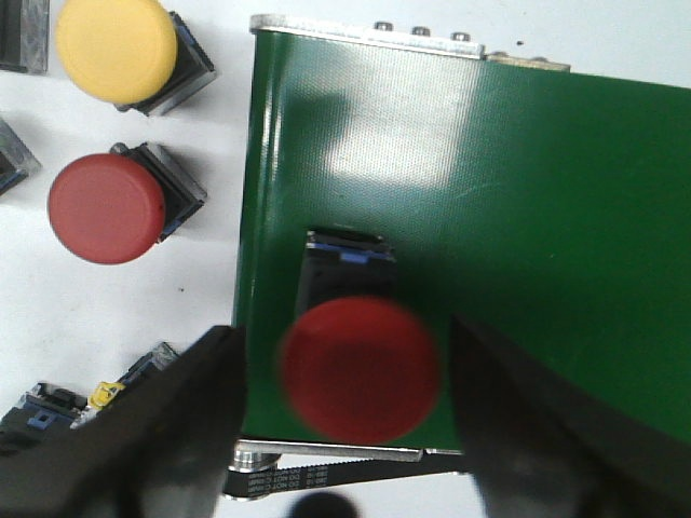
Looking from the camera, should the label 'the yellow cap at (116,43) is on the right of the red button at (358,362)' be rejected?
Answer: Yes
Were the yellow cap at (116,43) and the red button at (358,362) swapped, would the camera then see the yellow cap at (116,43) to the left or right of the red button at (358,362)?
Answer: Right
